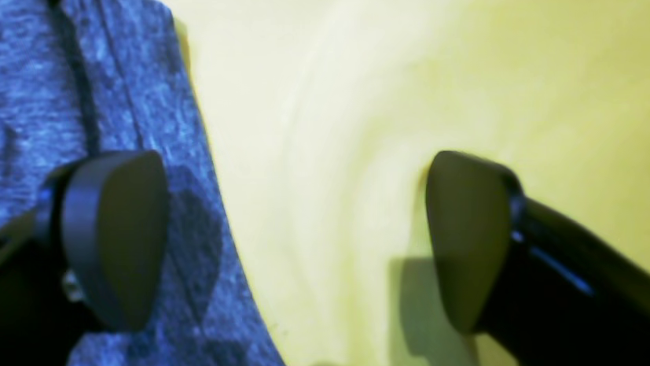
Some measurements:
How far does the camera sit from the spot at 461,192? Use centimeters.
9.0
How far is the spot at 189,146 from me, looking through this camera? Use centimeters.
12.9
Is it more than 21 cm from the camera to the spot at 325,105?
No.
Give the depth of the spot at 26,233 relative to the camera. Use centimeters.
6.8
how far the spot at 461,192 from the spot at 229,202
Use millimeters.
71
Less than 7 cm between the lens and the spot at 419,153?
No.
